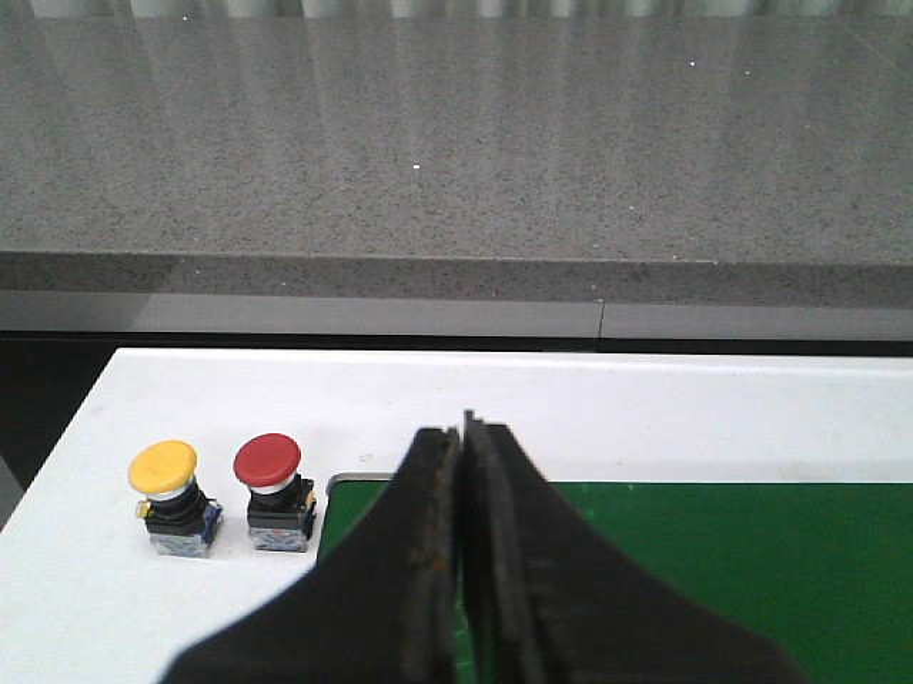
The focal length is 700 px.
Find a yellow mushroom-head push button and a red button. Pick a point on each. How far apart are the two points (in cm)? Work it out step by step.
Yellow mushroom-head push button: at (181, 519), depth ≈ 42.9 cm
Red button: at (267, 459), depth ≈ 41.6 cm
Difference across the image ≈ 6.8 cm
Depth difference = 42.9 - 41.6 = 1.3 cm
Distance = √(difference across the image² + depth difference²) = √(6.8² + 1.3²) = 6.9 cm
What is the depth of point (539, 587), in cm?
7.0
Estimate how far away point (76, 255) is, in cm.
55.3
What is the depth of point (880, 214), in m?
0.573
